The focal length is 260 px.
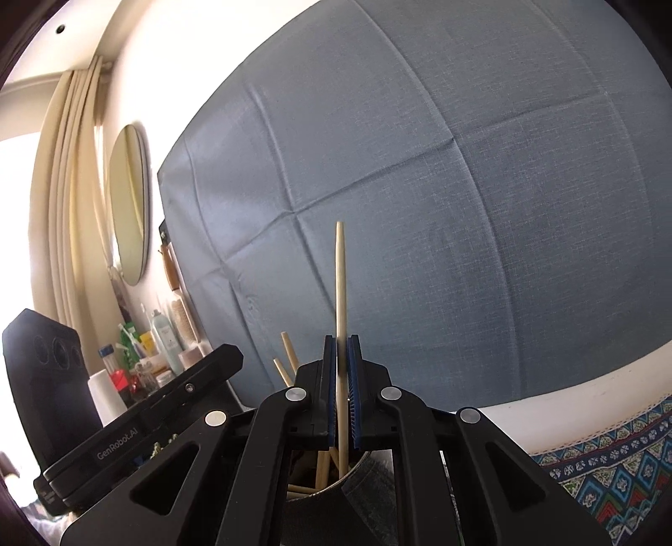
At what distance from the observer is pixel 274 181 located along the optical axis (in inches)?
12.74

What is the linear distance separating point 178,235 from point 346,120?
0.444 m

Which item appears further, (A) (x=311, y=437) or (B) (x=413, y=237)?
(B) (x=413, y=237)

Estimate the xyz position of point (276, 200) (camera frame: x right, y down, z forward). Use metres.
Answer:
(-0.078, -0.106, 0.328)

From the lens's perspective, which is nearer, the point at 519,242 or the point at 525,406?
the point at 519,242

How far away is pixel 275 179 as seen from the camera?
322 millimetres

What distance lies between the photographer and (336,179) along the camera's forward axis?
278mm

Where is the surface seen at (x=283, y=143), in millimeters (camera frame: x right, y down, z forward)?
(-68, -179, 302)

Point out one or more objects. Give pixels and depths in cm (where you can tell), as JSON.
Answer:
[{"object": "patterned tablecloth", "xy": [609, 466]}, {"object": "holder", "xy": [370, 475], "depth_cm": 9.5}]

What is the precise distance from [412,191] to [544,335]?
210 mm

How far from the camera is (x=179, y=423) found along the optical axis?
0.323ft

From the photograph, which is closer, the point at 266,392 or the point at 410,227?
the point at 410,227

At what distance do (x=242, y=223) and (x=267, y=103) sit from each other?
186 mm

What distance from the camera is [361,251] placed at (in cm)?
28.6

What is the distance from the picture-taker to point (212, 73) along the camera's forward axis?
337mm

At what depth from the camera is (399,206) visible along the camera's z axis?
0.252 meters

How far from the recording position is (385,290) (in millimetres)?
283

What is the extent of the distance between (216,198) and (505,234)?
1.377 feet
